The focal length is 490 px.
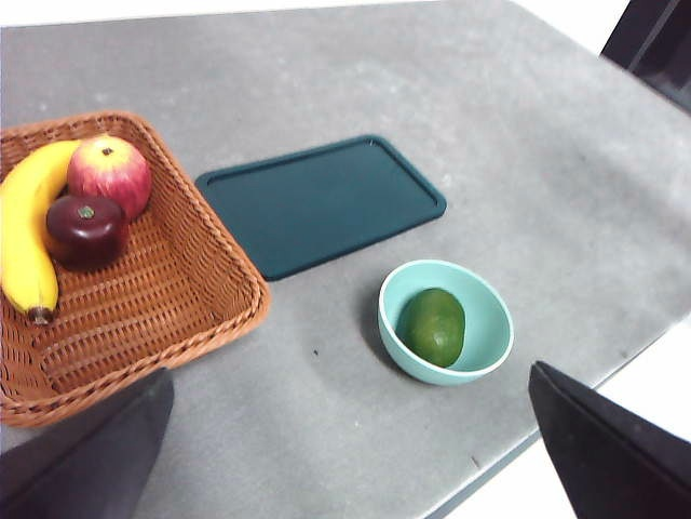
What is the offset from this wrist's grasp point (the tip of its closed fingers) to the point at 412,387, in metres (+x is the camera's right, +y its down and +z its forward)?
(0.051, 0.082, 0.307)

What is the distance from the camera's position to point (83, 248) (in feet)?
1.279

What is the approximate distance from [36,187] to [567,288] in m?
0.534

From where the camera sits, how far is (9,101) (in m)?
0.562

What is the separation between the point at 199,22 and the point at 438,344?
649 mm

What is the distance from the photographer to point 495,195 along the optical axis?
0.637 m

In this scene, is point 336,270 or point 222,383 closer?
point 222,383

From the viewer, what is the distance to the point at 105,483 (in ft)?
0.311

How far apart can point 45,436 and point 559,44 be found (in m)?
1.150

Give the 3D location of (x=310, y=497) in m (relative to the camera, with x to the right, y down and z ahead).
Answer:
(-0.031, 0.170, 0.352)

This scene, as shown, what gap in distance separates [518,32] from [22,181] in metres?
0.947

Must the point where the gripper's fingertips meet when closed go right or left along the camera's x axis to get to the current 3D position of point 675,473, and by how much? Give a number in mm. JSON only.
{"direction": "right", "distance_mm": 48}

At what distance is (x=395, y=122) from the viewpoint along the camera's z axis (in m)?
0.703

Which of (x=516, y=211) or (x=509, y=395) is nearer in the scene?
(x=509, y=395)

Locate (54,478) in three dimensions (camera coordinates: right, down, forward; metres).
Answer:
(-0.049, 0.036, 0.081)

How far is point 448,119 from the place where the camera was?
737mm

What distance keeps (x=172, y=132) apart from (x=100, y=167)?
0.182 meters

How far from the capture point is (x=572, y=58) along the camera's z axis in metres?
0.984

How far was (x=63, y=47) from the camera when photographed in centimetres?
65.3

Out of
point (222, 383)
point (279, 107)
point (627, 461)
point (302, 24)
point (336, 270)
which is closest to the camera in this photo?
point (627, 461)

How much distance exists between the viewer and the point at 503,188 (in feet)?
2.132

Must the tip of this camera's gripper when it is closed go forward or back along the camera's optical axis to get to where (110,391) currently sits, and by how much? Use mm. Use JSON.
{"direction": "forward", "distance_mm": 192}

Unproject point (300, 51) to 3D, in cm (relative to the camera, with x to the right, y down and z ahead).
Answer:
(-8.4, -33.0, 77.9)

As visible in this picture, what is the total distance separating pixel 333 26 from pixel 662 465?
35.40 inches

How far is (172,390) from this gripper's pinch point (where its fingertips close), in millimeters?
47

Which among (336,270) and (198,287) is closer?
(198,287)

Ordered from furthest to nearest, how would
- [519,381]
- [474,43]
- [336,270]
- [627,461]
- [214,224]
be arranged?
[474,43], [336,270], [519,381], [214,224], [627,461]
